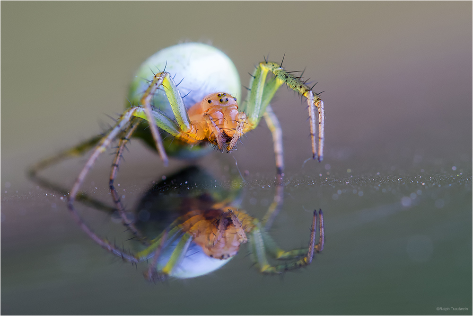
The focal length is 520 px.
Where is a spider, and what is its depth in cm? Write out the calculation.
Location: (195, 109)
Opposite edges: (31, 168), (310, 87)
Apparent span = √((310 − 31)² + (168 − 87)²) = 291 px
Physical span ≈ 1.0 cm
Distance from the camera = focal length × physical span / apparent span = 520 × 1.0 / 291 = 1.8 cm
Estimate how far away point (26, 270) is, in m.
0.011
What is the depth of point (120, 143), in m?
0.016
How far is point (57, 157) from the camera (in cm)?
1.9
